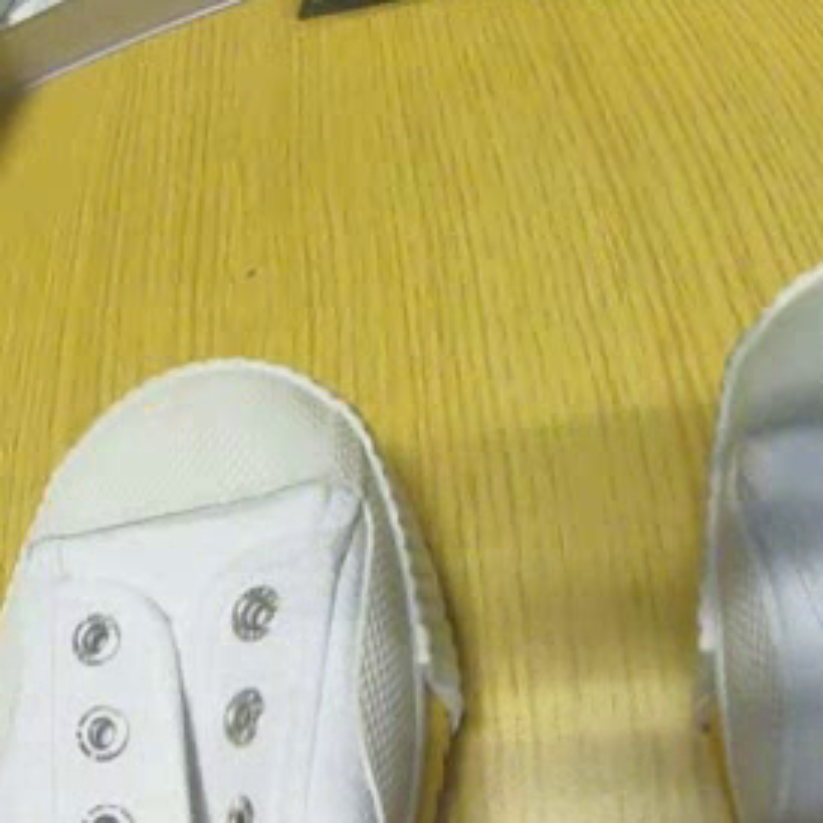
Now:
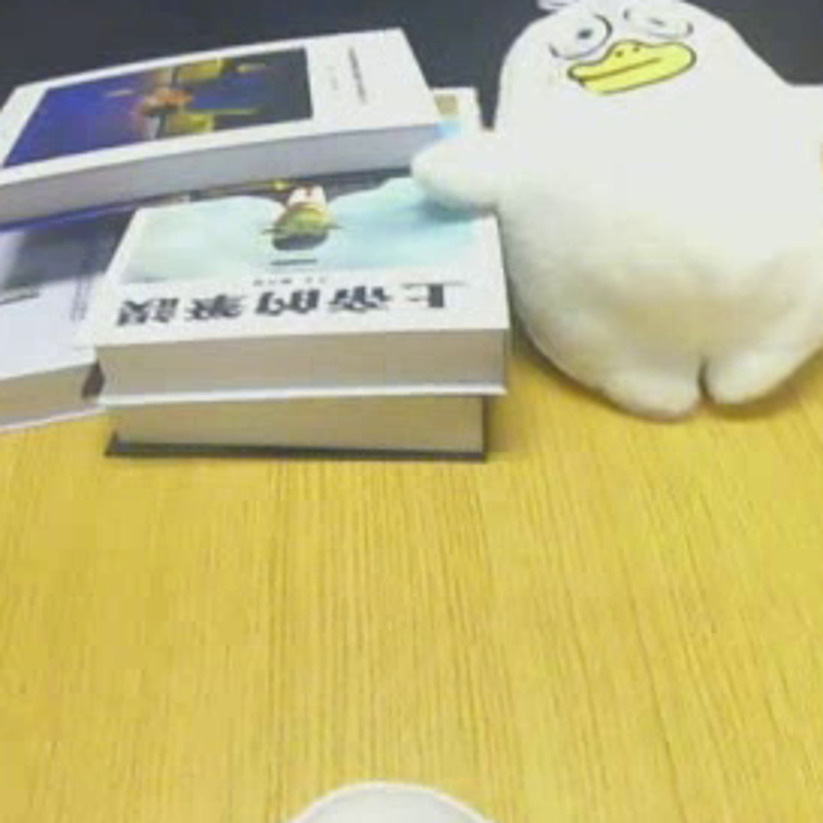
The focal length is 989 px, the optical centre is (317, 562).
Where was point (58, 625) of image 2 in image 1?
[289, 193]
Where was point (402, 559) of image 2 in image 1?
[743, 50]
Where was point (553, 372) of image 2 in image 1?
out of view
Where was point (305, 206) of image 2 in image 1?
out of view
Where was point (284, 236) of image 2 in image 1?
out of view
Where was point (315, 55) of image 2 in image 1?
out of view
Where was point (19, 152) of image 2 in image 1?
out of view
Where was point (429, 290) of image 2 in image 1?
out of view
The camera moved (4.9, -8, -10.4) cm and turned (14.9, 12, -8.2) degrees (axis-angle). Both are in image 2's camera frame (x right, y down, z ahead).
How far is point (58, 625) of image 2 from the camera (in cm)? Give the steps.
In image 1: (289, 193)
Lens distortion: too large to triangulate
Depth by eye ≈ 37.6 cm
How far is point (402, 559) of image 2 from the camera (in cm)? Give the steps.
In image 1: (743, 50)
Lens distortion: too large to triangulate
Depth by eye ≈ 37.3 cm
